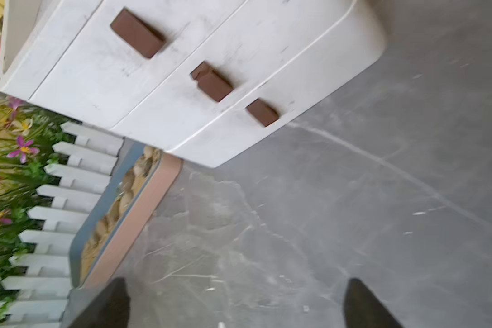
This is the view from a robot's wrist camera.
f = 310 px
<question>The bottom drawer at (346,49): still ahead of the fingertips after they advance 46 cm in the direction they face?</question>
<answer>No</answer>
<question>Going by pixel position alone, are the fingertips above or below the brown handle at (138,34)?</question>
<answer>The fingertips appear below the brown handle at (138,34) in the shot.</answer>
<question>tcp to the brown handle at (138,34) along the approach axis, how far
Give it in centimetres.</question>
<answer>15.3 cm in the pointing direction.</answer>
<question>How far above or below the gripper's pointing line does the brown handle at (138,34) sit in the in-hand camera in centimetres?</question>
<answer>That's 4.2 cm up, gripper frame.</answer>
